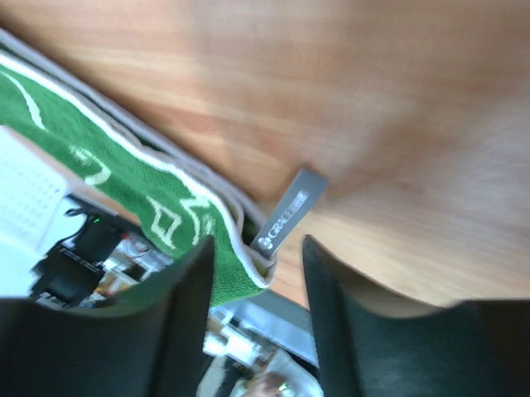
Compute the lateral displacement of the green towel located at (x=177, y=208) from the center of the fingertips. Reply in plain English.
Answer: The side-to-side move that centers the gripper on the green towel located at (x=177, y=208) is 2.2 inches left.
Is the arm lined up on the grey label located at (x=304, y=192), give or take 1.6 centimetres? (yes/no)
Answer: No.
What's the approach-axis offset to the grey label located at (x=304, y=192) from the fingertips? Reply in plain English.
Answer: Projected onto the approach axis, the distance from the fingertips to the grey label located at (x=304, y=192) comes to 0.3 inches.
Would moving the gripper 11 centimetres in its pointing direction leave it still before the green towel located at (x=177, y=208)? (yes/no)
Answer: No.
